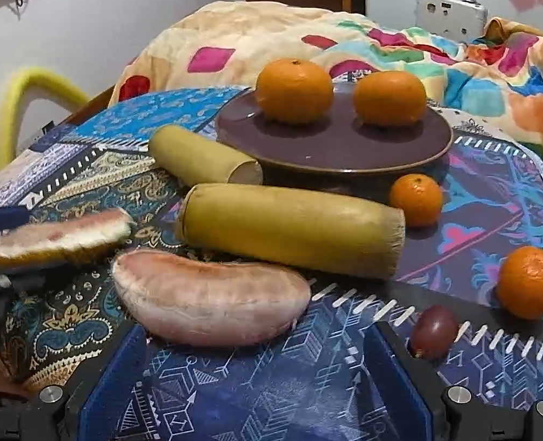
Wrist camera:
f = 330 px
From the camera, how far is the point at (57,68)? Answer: 1089mm
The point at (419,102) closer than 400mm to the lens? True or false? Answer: true
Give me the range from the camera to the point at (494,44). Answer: 792mm
